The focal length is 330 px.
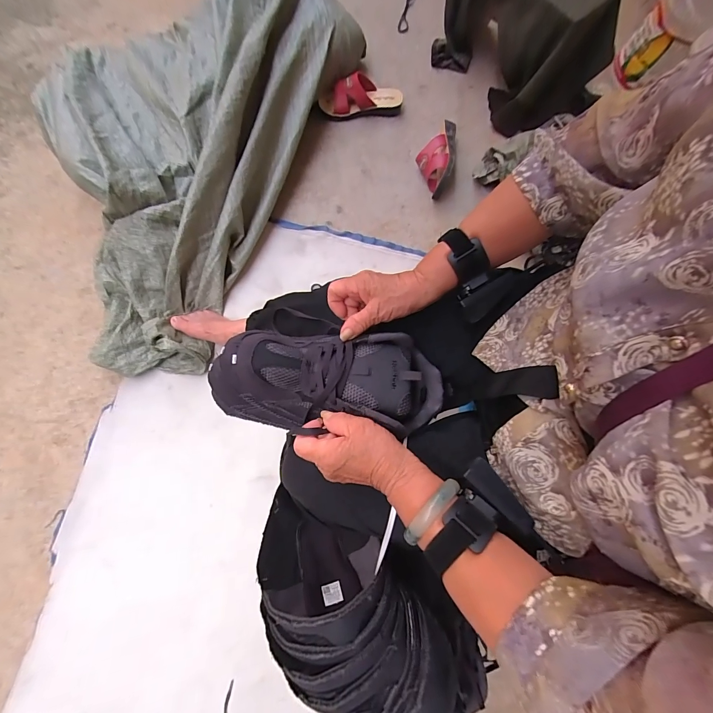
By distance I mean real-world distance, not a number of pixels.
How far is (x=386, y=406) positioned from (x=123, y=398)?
2.264ft

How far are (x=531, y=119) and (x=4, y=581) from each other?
1730 millimetres

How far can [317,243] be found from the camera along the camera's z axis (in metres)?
0.86

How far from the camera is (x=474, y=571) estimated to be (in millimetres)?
245

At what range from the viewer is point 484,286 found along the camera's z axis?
1.213ft

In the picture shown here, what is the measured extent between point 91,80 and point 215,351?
672 millimetres

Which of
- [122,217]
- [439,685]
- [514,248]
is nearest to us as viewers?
[514,248]

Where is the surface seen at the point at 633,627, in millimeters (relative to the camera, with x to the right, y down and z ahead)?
(160, 157, 192)

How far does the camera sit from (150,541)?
0.68 meters

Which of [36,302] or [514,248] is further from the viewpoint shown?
[36,302]

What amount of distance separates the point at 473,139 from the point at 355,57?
42.2 centimetres

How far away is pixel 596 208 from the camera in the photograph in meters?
0.29

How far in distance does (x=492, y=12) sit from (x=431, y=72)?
205 millimetres

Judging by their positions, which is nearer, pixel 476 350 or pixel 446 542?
pixel 446 542

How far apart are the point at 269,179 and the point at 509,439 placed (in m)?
0.80

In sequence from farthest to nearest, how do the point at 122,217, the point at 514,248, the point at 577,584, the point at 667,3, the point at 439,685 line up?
1. the point at 667,3
2. the point at 122,217
3. the point at 439,685
4. the point at 514,248
5. the point at 577,584

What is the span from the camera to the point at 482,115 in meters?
1.00

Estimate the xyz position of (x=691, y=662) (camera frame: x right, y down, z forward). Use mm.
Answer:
(167, 153, 166)

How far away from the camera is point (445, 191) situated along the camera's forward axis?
0.91m

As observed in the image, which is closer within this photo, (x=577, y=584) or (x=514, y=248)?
(x=577, y=584)

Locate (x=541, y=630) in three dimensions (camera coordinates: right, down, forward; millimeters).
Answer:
(119, 176, 213)

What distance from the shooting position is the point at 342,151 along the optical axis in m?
0.94

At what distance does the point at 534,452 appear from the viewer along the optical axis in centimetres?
30.4
